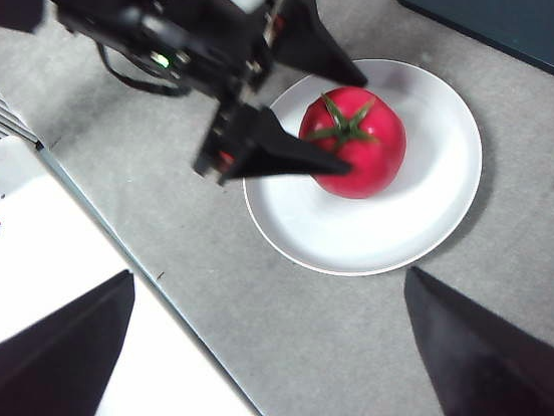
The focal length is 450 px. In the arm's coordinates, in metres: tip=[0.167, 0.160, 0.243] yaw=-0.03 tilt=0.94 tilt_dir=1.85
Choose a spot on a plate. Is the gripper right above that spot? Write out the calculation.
Plate: pixel (423, 216)
Where the gripper would land: (393, 368)
Offset right in the image ≈ 0.035 m
Offset up in the image ≈ 0.101 m
Image right, in the arm's axes = (cos(yaw), sin(yaw)) = (cos(-0.03), sin(-0.03)) = (1.000, -0.030)
Image up, in the arm's axes = (-sin(yaw), cos(yaw)) = (0.030, 1.000)
Move = offset right · image right + offset up · image up = 0.035 · (1.000, -0.030) + 0.101 · (0.030, 1.000) = (0.038, 0.100) m
Target = tip + move = (0.167, 0.160) + (0.038, 0.100) = (0.205, 0.260) m
Distance to move = √(0.038² + 0.100²) = 0.107 m
Lined up (within 0.02 m)? 0.107 ≥ 0.02, so no
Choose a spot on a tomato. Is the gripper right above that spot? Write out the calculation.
Tomato: pixel (352, 142)
Where the gripper would land: (393, 368)
Offset right in the image ≈ 0.002 m
Offset up in the image ≈ 0.128 m
Image right, in the arm's axes = (cos(yaw), sin(yaw)) = (cos(-0.03), sin(-0.03)) = (1.000, -0.030)
Image up, in the arm's axes = (-sin(yaw), cos(yaw)) = (0.030, 1.000)
Move = offset right · image right + offset up · image up = 0.002 · (1.000, -0.030) + 0.128 · (0.030, 1.000) = (0.006, 0.128) m
Target = tip + move = (0.167, 0.160) + (0.006, 0.128) = (0.173, 0.288) m
Distance to move = √(0.006² + 0.128²) = 0.128 m
Lined up (within 0.02 m)? 0.128 ≥ 0.02, so no
